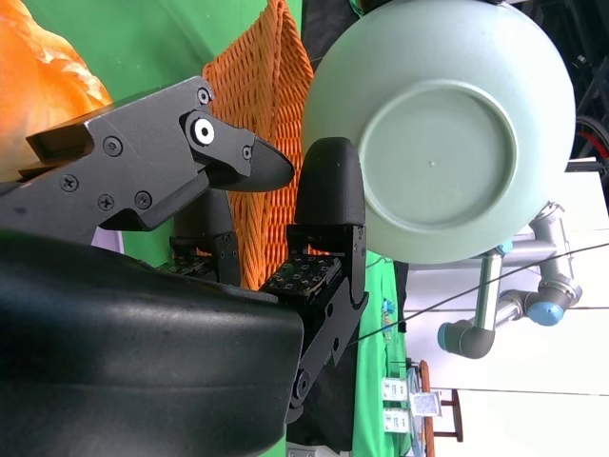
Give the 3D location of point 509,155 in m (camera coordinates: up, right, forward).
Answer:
(0.041, 0.113, 0.207)

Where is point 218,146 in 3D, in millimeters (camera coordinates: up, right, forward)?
(26, -29, 119)

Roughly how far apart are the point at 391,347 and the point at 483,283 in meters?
0.609

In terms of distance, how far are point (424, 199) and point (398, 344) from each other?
3.877ft

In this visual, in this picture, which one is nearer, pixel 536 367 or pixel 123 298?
pixel 123 298

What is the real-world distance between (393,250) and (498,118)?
0.104 metres

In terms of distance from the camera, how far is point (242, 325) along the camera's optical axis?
0.087 meters

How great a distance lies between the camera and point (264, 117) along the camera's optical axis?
10.48 inches

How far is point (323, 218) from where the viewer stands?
0.167 meters

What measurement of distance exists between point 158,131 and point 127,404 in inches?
2.66

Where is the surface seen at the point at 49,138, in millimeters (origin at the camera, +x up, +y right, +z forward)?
(23, -68, 96)

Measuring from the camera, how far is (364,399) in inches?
30.28

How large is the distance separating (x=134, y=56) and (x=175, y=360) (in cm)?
26.2

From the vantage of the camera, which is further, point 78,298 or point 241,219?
point 241,219

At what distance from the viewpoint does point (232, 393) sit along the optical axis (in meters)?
0.085

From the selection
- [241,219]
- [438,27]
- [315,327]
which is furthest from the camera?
[241,219]

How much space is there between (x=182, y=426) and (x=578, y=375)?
7.282ft

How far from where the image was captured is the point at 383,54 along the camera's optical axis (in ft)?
0.701

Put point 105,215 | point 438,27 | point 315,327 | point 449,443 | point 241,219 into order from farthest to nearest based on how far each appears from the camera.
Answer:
point 449,443 → point 241,219 → point 438,27 → point 315,327 → point 105,215

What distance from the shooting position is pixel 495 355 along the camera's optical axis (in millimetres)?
1868

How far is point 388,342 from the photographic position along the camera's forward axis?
92.3 centimetres

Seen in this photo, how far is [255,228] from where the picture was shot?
9.37 inches

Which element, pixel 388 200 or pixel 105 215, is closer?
pixel 105 215
